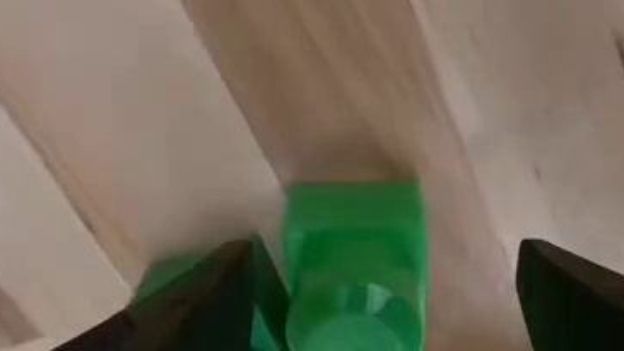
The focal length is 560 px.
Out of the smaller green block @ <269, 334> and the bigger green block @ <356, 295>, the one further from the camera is the smaller green block.
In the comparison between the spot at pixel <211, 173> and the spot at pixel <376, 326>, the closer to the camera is the spot at pixel <376, 326>.
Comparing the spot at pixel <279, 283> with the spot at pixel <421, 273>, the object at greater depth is the spot at pixel <279, 283>.
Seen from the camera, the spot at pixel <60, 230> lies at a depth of 14.9 cm.
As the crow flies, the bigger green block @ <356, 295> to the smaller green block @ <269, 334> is 4.2 cm.
